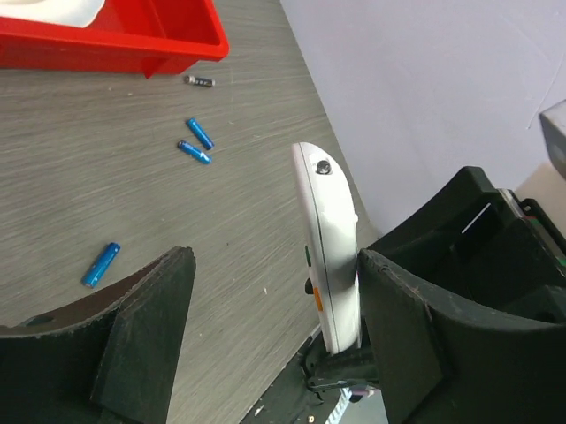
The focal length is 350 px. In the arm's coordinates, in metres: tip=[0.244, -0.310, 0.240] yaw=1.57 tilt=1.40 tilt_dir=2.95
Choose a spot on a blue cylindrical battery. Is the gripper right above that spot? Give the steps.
Blue cylindrical battery: at (107, 256)
Going straight down, the gripper lands at: (276, 256)
Error right in the image: about 0.007 m, after correcting for the viewing angle (in raw pixels, the point is left of the landing spot)
Error up in the image: about 0.048 m
Image right, in the arm's axes = (cos(yaw), sin(yaw)) = (cos(1.57), sin(1.57)) = (0.001, 1.000)
Image up, in the arm's axes = (-sin(yaw), cos(yaw)) = (-1.000, 0.001)
Move = error right * image right + error up * image up = 0.007 * (0.001, 1.000) + 0.048 * (-1.000, 0.001) = (-0.048, 0.007) m
New position = tip + move = (0.244, -0.310) + (-0.048, 0.007) = (0.196, -0.303) m
Distance to move = sqrt((-0.048)^2 + 0.007^2) = 0.049 m
Lined up (within 0.02 m)? 0.049 >= 0.02, so no
